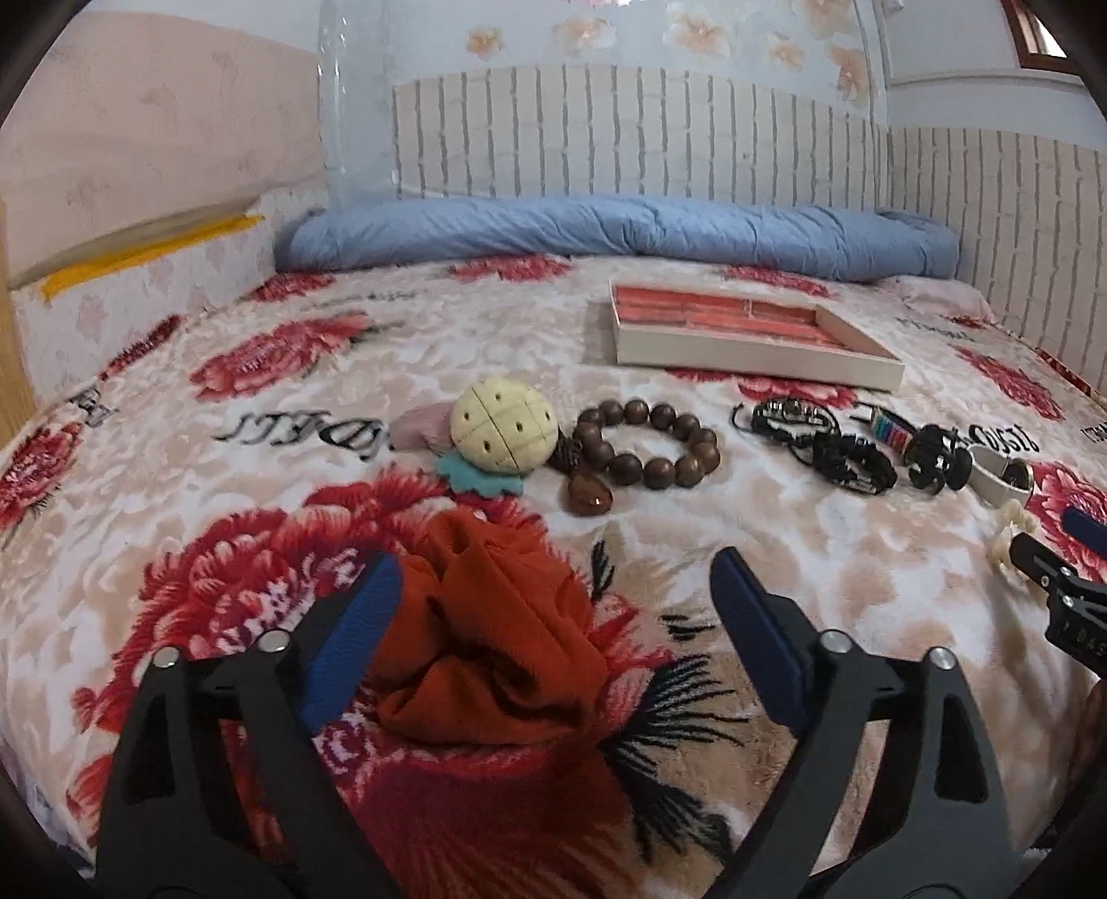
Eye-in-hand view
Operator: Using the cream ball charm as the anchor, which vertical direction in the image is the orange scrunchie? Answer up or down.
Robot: Down
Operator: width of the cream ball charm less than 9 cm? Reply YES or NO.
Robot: YES
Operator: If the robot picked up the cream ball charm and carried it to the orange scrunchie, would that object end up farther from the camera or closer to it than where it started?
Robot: Closer
